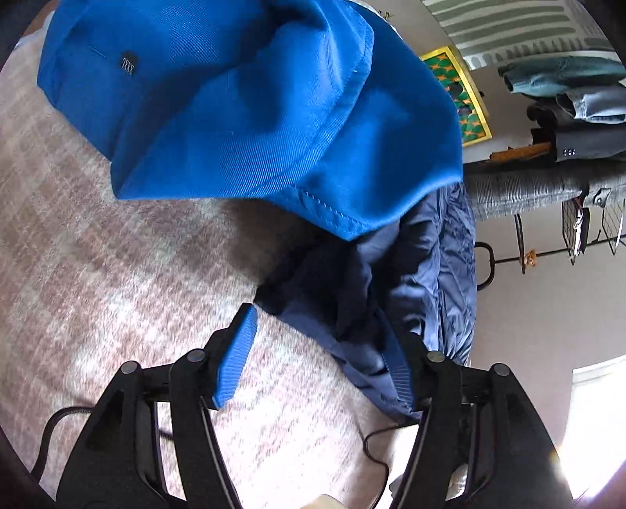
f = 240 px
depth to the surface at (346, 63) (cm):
7.8
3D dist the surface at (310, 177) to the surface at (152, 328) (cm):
10.8
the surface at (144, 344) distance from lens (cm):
9.4
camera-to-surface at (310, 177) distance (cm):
9.7
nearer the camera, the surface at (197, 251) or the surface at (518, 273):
surface at (197, 251)
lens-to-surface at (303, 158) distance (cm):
7.7
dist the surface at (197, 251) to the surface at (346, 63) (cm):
12.1
